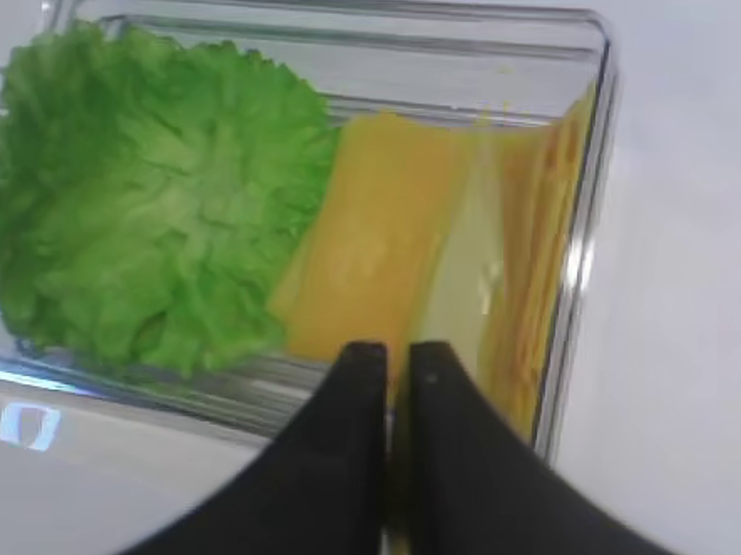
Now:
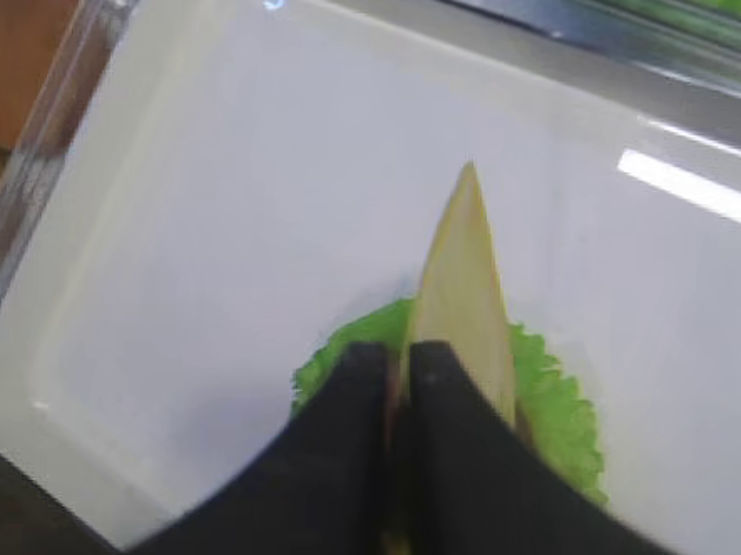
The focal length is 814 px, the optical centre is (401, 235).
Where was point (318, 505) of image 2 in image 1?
on the gripper
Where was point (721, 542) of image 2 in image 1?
out of view
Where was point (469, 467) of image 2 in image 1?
on the gripper
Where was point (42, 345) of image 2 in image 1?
out of view
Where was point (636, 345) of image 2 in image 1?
out of view
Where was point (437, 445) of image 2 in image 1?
on the gripper
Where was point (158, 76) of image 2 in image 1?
out of view
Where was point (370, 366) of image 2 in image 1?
on the gripper
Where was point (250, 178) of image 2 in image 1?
out of view
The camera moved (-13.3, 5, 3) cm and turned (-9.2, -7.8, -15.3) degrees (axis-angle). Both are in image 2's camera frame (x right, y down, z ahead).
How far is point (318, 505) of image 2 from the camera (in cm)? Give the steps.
Same point in image 1: it moves with the camera, so can't triangulate
Depth by eye: about 7.3 cm
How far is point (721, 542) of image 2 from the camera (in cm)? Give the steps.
Same point in image 1: out of view, so can't triangulate
Depth by eye: about 26.2 cm
